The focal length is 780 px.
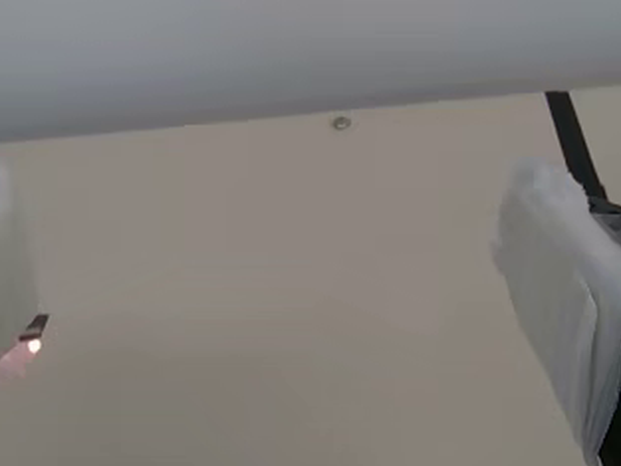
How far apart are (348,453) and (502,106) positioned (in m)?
0.31

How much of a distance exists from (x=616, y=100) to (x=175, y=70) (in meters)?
0.35

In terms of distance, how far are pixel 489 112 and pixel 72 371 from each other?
354mm

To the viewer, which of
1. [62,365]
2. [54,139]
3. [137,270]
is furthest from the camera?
[54,139]

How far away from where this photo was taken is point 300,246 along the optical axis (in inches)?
20.70

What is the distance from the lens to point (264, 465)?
41.5 cm

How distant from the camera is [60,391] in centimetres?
47.1

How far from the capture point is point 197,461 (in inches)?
16.67

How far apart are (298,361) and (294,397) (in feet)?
0.08

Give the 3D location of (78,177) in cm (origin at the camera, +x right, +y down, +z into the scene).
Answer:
(-18.4, -4.4, 61.7)

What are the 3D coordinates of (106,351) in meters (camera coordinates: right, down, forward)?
(-0.128, 0.074, 0.488)

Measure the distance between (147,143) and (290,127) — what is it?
0.386 ft

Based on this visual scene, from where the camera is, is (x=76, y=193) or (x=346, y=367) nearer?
(x=346, y=367)

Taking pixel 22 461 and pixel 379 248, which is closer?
pixel 22 461

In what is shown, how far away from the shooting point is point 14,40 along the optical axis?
64.5cm

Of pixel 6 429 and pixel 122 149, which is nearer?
pixel 6 429

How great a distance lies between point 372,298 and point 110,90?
1.065ft

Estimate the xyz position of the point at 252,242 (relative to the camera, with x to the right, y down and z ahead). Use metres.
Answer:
(-0.039, 0.007, 0.534)

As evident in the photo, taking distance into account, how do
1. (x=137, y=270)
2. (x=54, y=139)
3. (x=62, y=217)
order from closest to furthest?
(x=137, y=270), (x=62, y=217), (x=54, y=139)

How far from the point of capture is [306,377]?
0.45m

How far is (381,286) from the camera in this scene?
0.49 metres

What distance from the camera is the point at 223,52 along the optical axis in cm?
64.1

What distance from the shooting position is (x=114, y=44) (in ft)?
2.11
